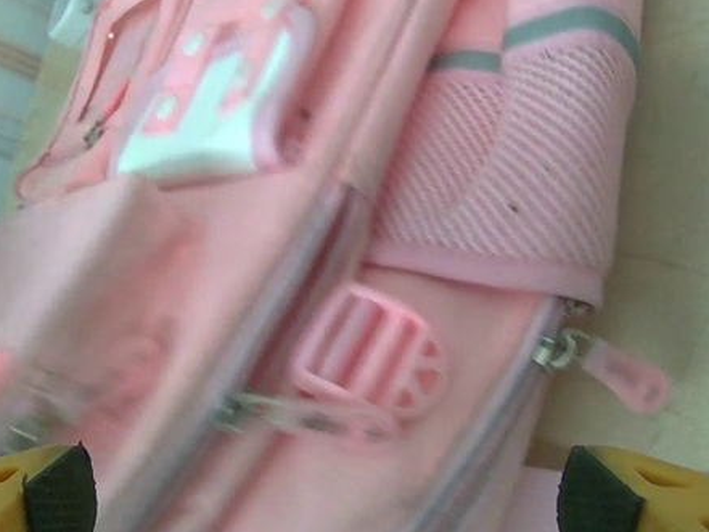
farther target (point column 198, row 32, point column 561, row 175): Point column 198, row 32
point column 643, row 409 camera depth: 203 millimeters
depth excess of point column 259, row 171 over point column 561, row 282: 34 millimeters
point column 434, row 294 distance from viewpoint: 191 millimeters
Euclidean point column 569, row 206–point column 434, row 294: 46 millimeters
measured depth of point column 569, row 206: 179 millimeters
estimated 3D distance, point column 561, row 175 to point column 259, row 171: 95 millimeters
